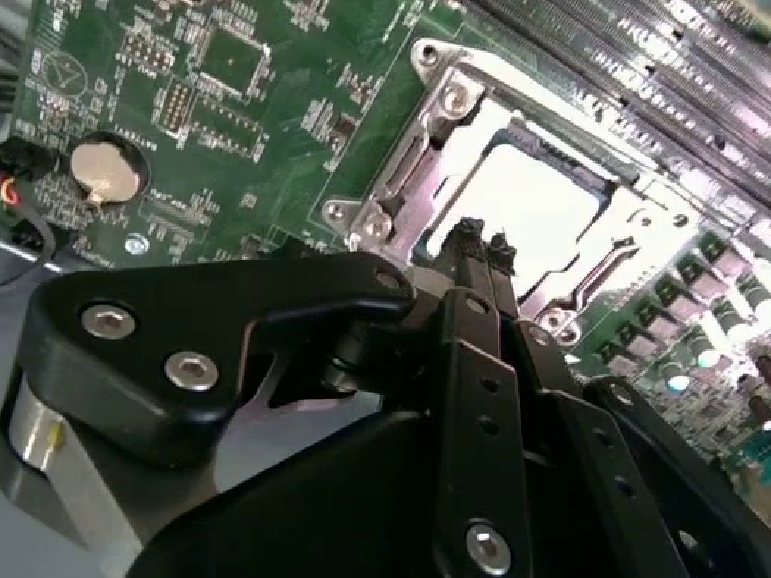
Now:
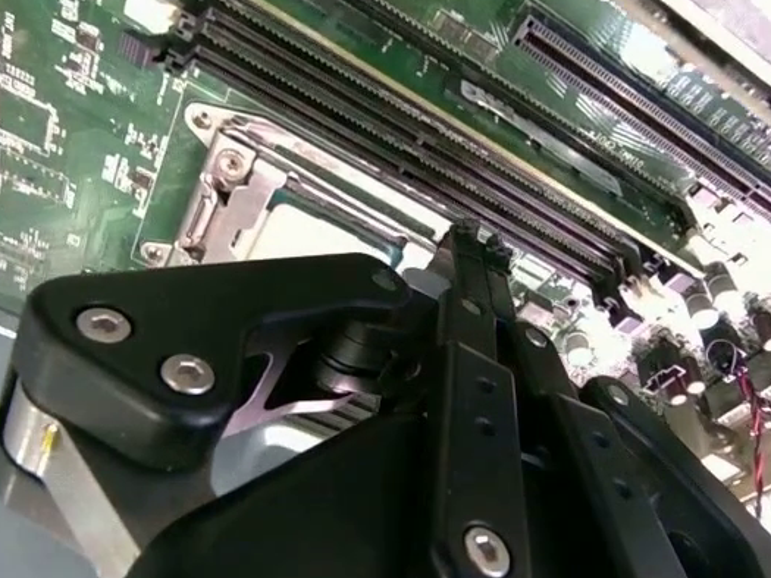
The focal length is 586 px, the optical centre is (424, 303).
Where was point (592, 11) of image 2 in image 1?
out of view
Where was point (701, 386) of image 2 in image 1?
out of view
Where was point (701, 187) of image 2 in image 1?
out of view
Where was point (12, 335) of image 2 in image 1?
hidden
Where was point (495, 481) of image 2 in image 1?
on the gripper
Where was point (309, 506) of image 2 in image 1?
on the gripper
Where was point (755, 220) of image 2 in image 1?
out of view
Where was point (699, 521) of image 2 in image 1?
on the gripper
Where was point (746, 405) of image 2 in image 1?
out of view
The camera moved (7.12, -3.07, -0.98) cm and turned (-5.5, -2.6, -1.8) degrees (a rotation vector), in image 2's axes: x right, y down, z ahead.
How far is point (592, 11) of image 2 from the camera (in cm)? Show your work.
Same point in image 1: out of view, so can't triangulate
Estimated depth: about 13.4 cm
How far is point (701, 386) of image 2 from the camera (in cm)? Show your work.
Same point in image 1: out of view, so can't triangulate
Estimated depth: about 19.7 cm
